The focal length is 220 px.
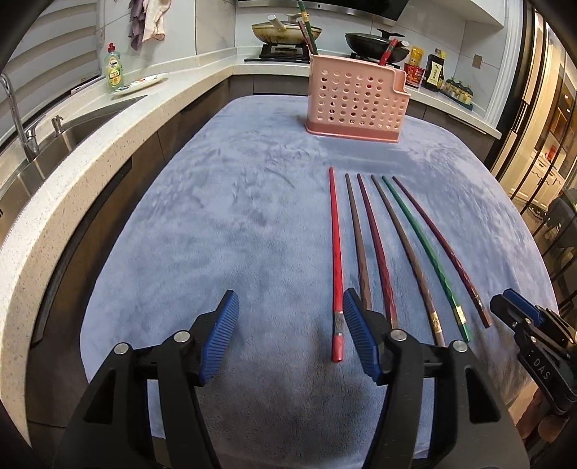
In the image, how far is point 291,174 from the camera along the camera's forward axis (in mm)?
279

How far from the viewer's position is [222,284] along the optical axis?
0.177m

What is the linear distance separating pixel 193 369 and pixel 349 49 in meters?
1.491

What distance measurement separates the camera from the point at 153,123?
0.963 feet

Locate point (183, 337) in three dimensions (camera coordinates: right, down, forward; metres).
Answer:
(-0.041, 0.040, 0.072)

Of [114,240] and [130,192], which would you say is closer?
[114,240]

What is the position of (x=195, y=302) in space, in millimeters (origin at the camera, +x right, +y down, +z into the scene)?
(-77, 56, 165)

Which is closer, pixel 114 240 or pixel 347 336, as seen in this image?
pixel 347 336

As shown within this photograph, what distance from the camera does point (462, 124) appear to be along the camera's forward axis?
697mm

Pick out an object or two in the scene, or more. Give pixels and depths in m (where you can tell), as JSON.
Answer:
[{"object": "blue-grey cloth", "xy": [224, 224], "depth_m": 0.220}, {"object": "bright red chopstick", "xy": [337, 271], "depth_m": 0.188}, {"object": "pink perforated holder", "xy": [356, 97], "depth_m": 0.305}, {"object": "green soap bottle", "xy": [114, 70]}, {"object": "speckled counter", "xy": [90, 154]}]

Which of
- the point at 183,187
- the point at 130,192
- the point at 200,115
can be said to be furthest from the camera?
the point at 200,115

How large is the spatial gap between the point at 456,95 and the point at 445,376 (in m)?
1.498

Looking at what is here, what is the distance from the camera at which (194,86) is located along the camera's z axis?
1.326ft

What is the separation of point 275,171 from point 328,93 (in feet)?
0.560

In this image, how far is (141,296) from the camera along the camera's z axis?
0.531ft

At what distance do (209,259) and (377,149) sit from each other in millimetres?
317

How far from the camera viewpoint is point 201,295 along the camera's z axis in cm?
16.9

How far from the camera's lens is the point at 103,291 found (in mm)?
158
